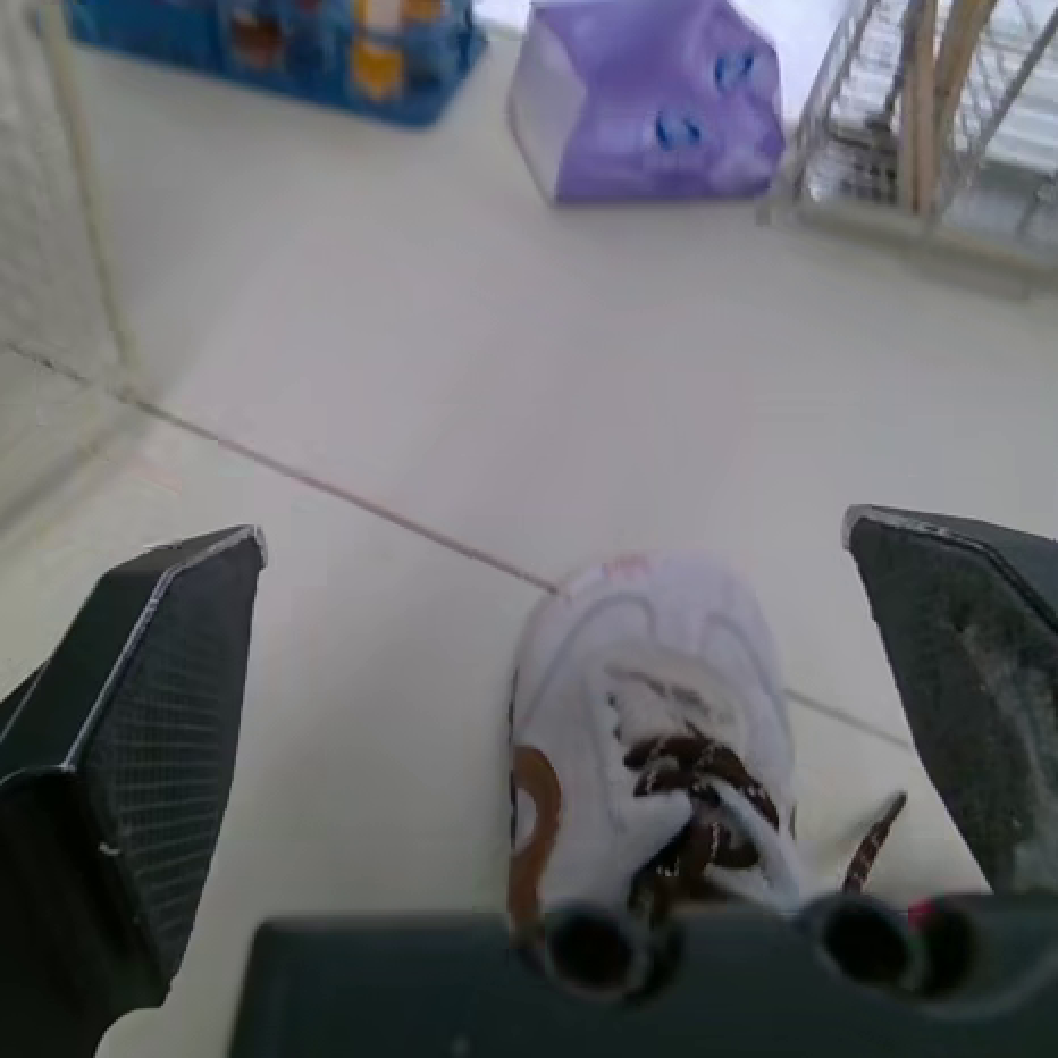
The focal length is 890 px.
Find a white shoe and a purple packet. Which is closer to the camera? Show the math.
White shoe: at (643, 729), depth ≈ 21.0 cm
Purple packet: at (643, 94), depth ≈ 40.3 cm
Comparison: 21.0 < 40.3
Closer: white shoe
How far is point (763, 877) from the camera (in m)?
0.180
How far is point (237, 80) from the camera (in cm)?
47.7
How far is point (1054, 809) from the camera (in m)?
0.067
